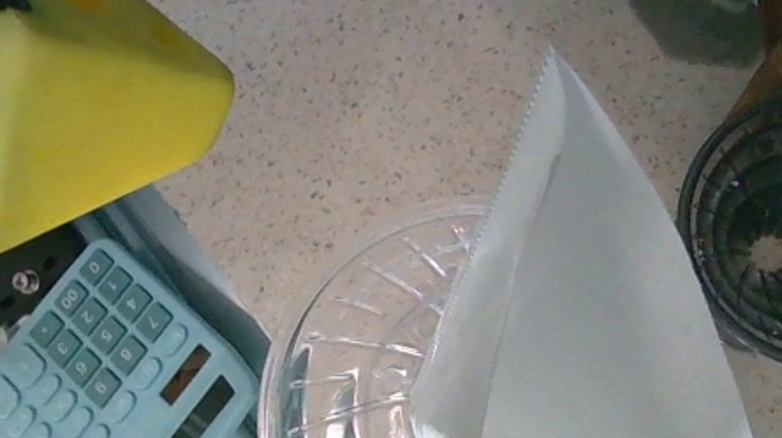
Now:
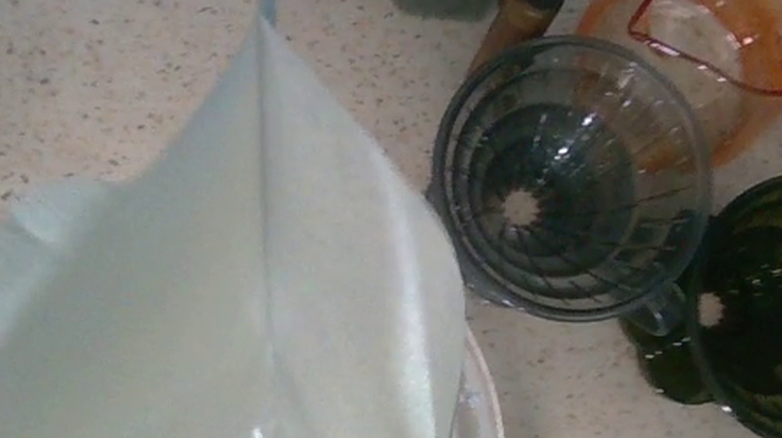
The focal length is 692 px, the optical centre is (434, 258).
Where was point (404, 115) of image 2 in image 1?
[658, 153]
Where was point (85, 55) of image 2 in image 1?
[387, 85]
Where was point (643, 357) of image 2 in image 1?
out of view
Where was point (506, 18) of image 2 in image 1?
[771, 66]
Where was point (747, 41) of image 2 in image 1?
out of view
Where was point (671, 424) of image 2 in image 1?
out of view
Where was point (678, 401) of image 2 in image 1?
out of view
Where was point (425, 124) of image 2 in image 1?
[678, 163]
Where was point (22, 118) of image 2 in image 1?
[333, 134]
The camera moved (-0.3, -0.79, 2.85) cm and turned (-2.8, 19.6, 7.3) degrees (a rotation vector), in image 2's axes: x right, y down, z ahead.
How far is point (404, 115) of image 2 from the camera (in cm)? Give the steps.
Match in image 1: (658, 153)
Lens distortion: small
Corrected for the turn = (658, 153) rotated by (2.8, -19.6, -7.3) degrees = (399, 112)
Parallax in x = 399 - 404 = -5 px, too small to triangulate
Estimated depth ≈ 32.8 cm
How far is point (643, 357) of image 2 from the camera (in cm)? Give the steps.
Match in image 1: out of view, so can't triangulate
Estimated depth ≈ 33.1 cm
